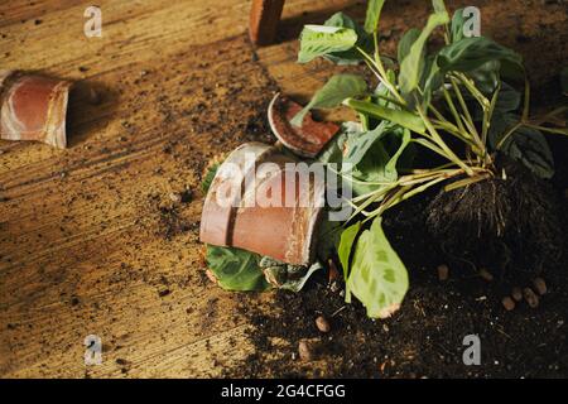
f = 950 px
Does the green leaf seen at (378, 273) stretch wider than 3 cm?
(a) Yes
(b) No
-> a
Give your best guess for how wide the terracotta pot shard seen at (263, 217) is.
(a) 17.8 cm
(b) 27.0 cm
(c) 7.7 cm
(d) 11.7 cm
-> d
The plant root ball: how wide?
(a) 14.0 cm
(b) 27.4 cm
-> a
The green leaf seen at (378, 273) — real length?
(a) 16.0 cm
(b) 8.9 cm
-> b
